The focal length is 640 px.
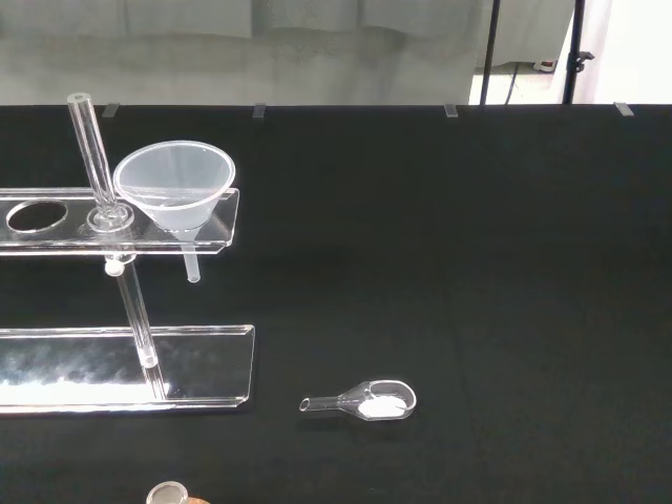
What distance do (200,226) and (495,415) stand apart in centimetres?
32.0

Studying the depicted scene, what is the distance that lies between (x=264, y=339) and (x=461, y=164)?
16.80 inches

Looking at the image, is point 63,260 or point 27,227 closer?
point 27,227

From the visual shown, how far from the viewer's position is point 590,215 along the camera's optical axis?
0.84 metres

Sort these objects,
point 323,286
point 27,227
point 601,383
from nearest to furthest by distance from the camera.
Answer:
point 27,227
point 601,383
point 323,286

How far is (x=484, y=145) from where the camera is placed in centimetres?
97.0

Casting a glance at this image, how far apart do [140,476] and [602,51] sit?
4.034 ft

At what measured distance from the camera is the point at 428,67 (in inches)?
54.19

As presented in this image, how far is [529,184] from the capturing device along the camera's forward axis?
0.89 m

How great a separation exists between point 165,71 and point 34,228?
94.4 centimetres

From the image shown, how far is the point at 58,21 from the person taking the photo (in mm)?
1295

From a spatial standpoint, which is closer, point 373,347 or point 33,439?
point 33,439

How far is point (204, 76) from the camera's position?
1377 millimetres

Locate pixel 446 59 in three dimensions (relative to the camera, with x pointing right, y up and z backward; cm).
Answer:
(22.9, 41.2, -136.6)

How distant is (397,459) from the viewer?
0.56 meters

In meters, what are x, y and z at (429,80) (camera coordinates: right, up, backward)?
(0.197, 0.375, -1.394)

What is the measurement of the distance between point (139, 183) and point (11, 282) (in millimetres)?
308

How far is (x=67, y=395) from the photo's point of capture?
60.8 centimetres

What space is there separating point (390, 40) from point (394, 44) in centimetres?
1.3

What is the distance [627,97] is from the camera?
1345mm

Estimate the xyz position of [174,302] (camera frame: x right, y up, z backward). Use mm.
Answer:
(-180, -55, -705)

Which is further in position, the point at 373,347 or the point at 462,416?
the point at 373,347

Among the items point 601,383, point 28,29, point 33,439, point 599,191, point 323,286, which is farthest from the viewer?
point 28,29
